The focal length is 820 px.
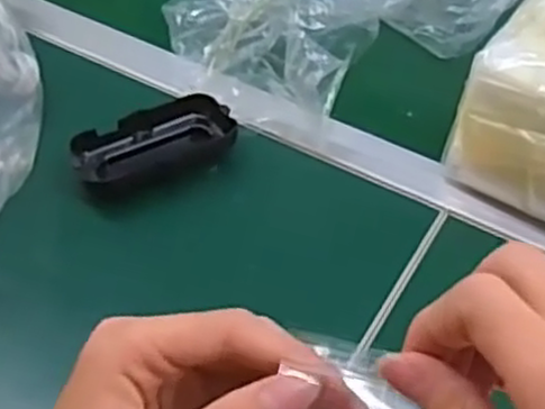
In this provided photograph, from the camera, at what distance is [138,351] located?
0.919 ft

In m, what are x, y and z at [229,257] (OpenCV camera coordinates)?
(-0.027, 0.035, 0.546)

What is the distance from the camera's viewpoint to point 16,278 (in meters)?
0.531

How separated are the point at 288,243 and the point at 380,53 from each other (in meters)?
0.268

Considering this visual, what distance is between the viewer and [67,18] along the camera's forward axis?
66.6 cm

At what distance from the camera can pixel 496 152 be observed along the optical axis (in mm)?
531

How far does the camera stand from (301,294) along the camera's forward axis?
0.540m

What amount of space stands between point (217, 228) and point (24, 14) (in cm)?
24.8

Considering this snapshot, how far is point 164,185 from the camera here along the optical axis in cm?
56.3

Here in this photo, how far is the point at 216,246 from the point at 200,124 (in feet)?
0.333

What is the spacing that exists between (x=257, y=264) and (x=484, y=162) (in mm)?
166

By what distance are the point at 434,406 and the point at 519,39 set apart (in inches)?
13.36

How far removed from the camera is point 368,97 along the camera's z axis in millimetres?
758

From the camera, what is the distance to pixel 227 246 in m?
0.548

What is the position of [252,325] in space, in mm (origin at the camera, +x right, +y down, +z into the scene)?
(-6, 41, 280)

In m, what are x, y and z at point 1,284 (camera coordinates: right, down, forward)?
(-0.167, 0.049, 0.526)

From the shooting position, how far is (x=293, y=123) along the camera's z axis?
1.932ft
